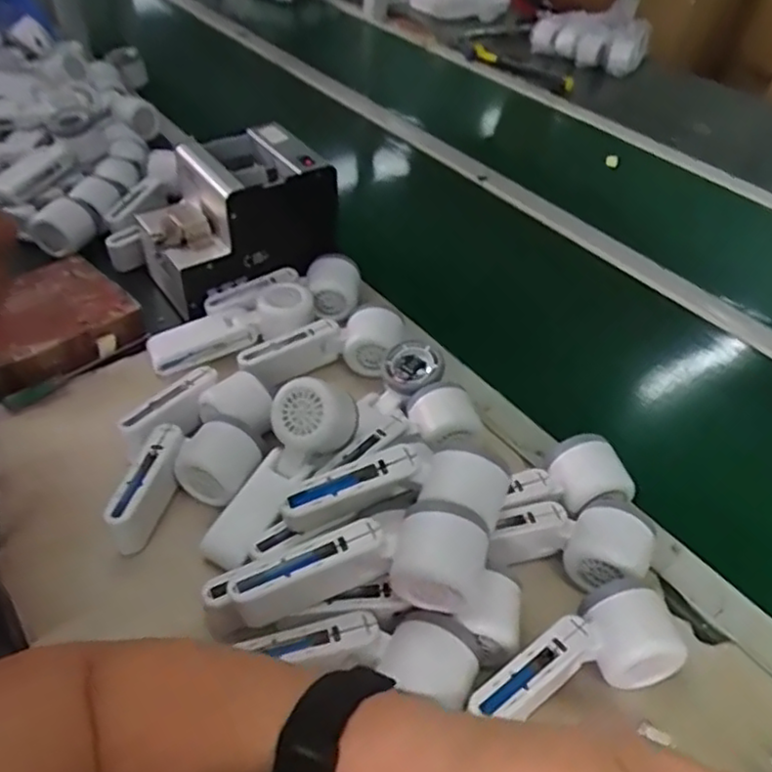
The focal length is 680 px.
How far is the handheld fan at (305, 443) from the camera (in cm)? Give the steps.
Edge pixels: (343, 390), (201, 552)
Real size ~ 17.0 cm
Size in the image = sqrt((343 - 201)**2 + (552 - 390)**2) = 215 px
Depth = focal length * real size / size in the image = 680 * 17.0 / 215 = 53.8 cm
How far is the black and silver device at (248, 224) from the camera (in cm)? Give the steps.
Edge pixels: (143, 255), (336, 172)
Real size ~ 22.0 cm
Size in the image = sqrt((336 - 143)**2 + (255 - 172)**2) = 210 px
Depth = focal length * real size / size in the image = 680 * 22.0 / 210 = 71.2 cm
